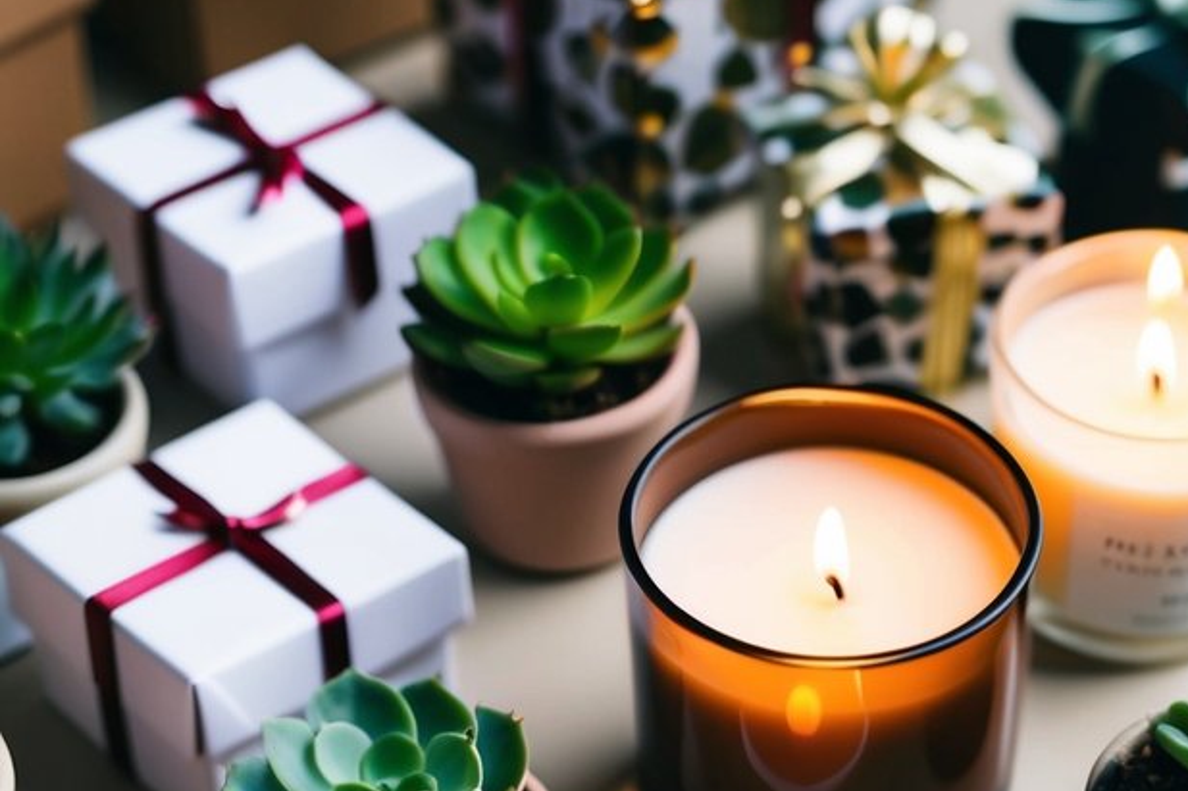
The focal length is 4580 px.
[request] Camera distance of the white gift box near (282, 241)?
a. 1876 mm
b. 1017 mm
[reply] b
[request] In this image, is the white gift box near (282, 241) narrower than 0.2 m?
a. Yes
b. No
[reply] a
